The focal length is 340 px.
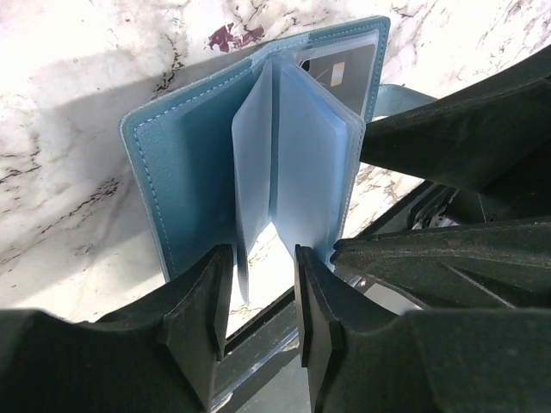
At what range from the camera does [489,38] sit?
28.5 centimetres

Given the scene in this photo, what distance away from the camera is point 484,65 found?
1.023 ft

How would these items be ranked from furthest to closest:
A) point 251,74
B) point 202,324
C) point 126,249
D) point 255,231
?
point 255,231, point 126,249, point 251,74, point 202,324

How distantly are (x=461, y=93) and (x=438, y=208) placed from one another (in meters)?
0.34

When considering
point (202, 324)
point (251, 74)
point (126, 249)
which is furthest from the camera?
point (126, 249)

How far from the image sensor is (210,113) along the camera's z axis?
115 mm

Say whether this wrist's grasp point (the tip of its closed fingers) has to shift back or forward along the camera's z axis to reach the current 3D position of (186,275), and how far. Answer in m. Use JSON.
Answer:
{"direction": "back", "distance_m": 0.044}

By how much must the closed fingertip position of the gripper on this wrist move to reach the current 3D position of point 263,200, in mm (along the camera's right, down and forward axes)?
(0, -24, 16)

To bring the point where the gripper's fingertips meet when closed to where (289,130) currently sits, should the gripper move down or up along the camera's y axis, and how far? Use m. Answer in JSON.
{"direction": "up", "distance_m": 0.051}

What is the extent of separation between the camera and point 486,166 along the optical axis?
0.507 feet

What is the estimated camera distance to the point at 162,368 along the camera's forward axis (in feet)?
0.21

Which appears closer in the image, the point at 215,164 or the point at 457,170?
the point at 215,164

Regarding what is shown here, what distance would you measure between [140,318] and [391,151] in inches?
4.97

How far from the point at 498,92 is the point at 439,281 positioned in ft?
0.25

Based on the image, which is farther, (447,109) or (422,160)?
(422,160)

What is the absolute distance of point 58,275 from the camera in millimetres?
132

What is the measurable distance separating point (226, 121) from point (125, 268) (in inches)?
3.30

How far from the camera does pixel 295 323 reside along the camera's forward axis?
0.34 m

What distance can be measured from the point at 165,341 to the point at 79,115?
0.08 meters

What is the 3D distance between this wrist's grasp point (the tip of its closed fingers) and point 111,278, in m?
0.07

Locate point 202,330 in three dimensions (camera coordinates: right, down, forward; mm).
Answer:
(-21, 34, 95)

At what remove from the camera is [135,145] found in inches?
3.76

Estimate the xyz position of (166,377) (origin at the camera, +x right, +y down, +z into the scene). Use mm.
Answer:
(-22, 33, 66)

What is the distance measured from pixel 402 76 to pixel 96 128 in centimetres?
19.3

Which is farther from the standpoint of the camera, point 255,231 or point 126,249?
point 255,231

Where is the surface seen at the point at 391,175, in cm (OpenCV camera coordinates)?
(10.2, -3.1, 30.4)

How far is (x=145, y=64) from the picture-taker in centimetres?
11.1
